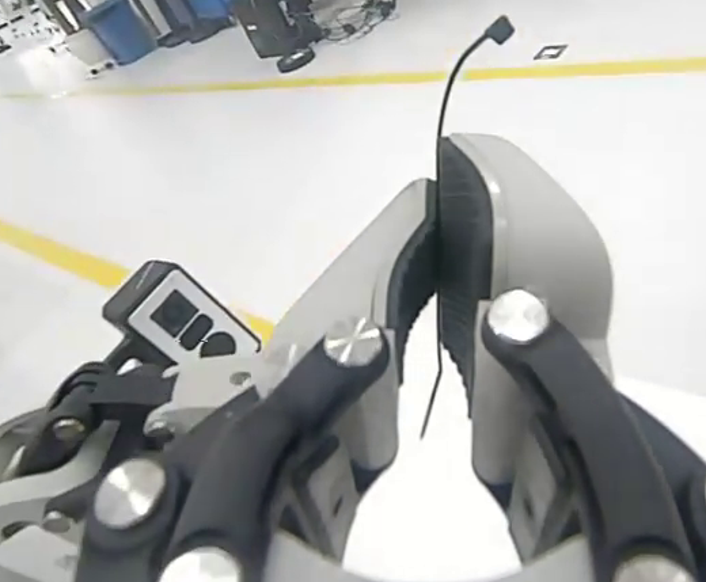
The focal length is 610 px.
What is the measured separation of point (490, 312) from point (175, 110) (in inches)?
168.39

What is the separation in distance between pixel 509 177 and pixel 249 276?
212.3 cm

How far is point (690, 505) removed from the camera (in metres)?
0.07

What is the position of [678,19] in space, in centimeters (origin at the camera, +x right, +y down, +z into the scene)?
(132.0, -109.6, 212.2)

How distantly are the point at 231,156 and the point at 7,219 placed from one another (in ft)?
4.96

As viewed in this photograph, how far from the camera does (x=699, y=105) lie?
5.621 ft

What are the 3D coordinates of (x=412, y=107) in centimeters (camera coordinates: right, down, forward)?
(27.4, -83.2, 258.5)

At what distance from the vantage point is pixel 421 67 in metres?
2.87

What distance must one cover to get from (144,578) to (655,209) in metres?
1.68

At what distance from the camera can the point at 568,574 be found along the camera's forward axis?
0.07 m

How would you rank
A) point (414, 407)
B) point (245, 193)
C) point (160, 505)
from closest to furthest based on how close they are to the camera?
point (160, 505) → point (414, 407) → point (245, 193)

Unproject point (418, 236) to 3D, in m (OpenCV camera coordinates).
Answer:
(0.012, -0.010, 0.101)

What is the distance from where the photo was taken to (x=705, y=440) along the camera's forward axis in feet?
1.34

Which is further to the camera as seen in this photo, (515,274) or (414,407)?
(414,407)

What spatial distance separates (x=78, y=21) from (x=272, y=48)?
2.83 metres

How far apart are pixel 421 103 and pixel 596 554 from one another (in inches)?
104.59

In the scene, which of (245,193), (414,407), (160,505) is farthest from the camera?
(245,193)

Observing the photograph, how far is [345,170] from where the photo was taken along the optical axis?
7.998 ft

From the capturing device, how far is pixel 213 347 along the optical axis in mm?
312

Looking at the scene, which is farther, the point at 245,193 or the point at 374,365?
the point at 245,193

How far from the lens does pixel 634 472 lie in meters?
0.07

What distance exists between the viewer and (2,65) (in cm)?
667.2
